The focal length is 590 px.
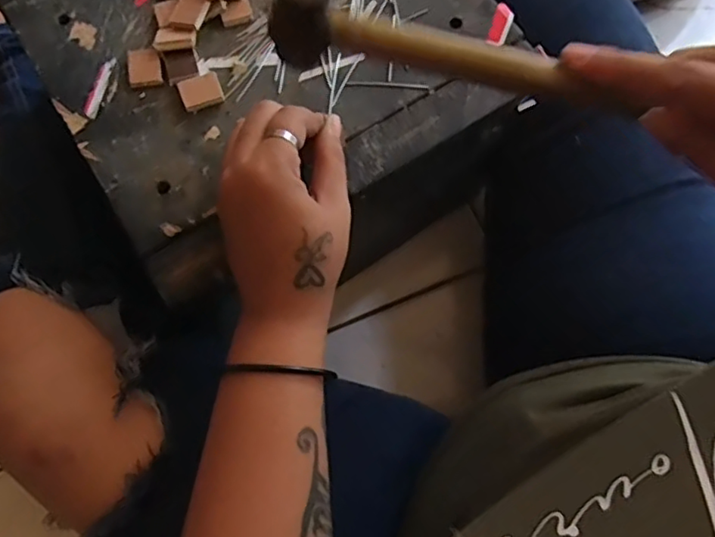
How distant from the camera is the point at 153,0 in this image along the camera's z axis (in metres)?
0.382

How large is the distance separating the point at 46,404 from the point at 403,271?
1.074 ft

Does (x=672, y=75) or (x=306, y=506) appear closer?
(x=672, y=75)

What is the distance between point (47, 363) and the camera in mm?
367

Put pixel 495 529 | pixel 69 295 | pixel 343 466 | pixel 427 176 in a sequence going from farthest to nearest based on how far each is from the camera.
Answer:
pixel 427 176 → pixel 69 295 → pixel 343 466 → pixel 495 529

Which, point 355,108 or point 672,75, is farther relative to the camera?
point 355,108

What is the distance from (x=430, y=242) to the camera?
575mm

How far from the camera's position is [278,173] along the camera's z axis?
28.4cm

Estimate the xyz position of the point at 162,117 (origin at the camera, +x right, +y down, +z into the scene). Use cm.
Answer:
(-12.2, -9.4, 36.3)

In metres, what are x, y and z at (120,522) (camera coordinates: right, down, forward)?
(-0.141, 0.151, 0.344)

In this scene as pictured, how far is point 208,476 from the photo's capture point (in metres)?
0.276

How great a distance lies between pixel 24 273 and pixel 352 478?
260 millimetres

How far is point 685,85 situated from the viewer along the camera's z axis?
0.712 ft

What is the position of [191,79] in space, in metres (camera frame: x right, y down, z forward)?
(-0.105, -0.119, 0.365)

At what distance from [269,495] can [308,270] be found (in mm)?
107

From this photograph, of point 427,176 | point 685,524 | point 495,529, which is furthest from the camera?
point 427,176

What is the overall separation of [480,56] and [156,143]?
8.35 inches

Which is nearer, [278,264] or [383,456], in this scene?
[278,264]

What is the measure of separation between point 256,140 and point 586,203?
243 millimetres

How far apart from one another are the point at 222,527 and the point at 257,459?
0.032 metres

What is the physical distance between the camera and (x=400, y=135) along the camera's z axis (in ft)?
1.195

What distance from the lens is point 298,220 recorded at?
0.287 metres

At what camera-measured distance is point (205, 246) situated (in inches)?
13.44
